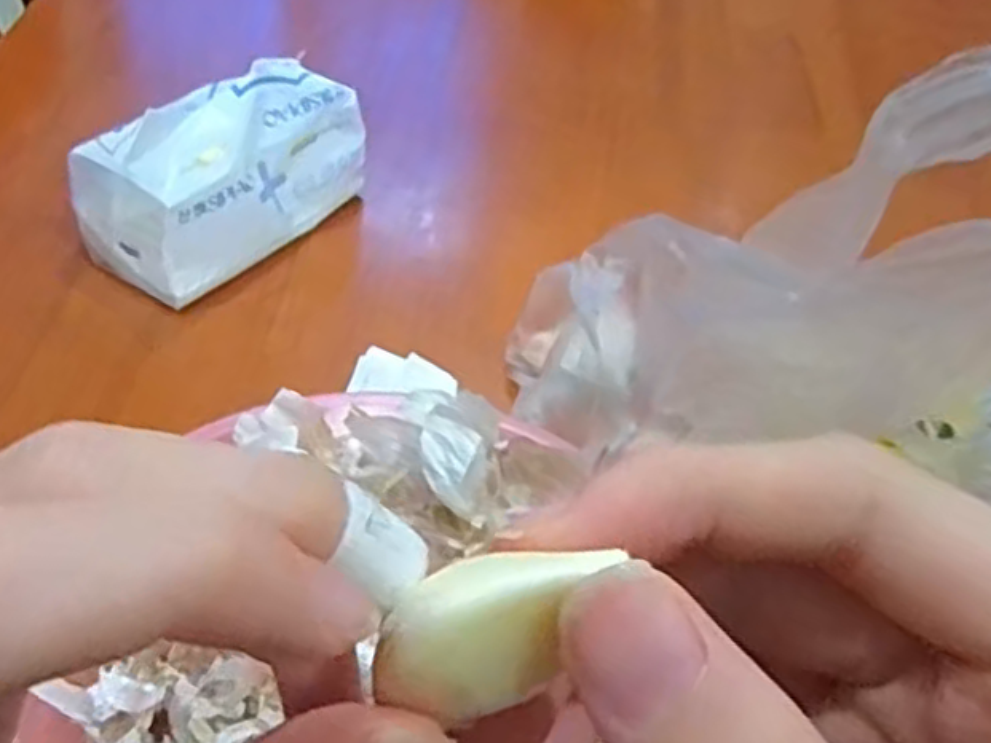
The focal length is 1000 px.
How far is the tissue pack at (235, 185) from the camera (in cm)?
57.9
